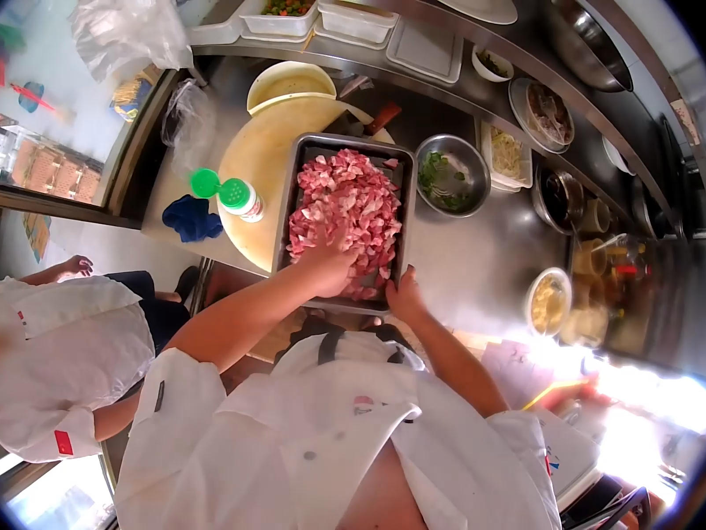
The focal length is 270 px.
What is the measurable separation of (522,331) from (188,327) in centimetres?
99.9

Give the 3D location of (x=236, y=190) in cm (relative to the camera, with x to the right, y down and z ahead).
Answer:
(-20.9, -13.3, 44.2)

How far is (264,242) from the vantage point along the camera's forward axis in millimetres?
621

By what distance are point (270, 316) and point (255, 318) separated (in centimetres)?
2.5

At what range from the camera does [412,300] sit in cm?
55.5

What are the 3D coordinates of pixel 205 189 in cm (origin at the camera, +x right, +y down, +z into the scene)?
(-26.7, -13.6, 42.7)

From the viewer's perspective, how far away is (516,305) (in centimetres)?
79.0

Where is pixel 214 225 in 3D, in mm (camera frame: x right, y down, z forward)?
(-372, -104, 653)

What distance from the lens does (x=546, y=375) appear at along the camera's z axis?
1.898 m

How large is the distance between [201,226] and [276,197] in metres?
0.241

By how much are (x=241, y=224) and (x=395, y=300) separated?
39.9cm

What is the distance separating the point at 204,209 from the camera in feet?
2.142

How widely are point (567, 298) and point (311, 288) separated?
86.3 cm

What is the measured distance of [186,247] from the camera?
26.53 inches

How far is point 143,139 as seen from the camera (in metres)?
0.540

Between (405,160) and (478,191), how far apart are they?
0.238 metres

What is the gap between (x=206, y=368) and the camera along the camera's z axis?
0.984 feet

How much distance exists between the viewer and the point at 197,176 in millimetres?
407
